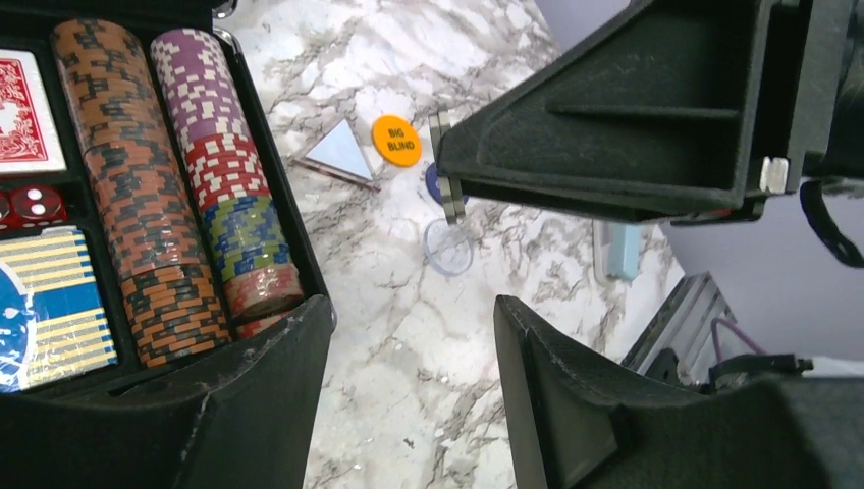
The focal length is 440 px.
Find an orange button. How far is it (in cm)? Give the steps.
Location: (397, 143)
Edge pixels: (376, 121), (417, 161)
Size in pixels = √((417 − 376)² + (161 − 121)²) = 57 px
Actual size ≈ 4.8 cm
Distance = focal length × actual size / size in pixels = 440 × 4.8 / 57 = 37.1 cm
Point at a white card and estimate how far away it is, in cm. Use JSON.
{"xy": [31, 152], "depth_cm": 20.5}
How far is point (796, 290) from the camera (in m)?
0.601
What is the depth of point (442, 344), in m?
0.342
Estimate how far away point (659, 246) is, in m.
0.626
